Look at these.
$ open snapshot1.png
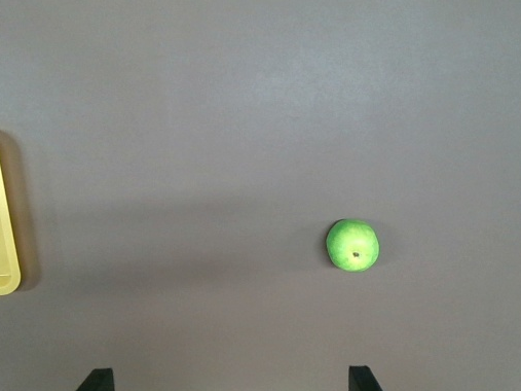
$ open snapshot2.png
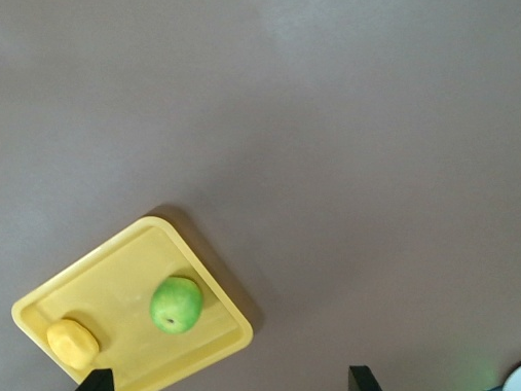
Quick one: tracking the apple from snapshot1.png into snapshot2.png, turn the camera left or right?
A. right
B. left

B

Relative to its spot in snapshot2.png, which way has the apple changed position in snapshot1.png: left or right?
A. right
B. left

A

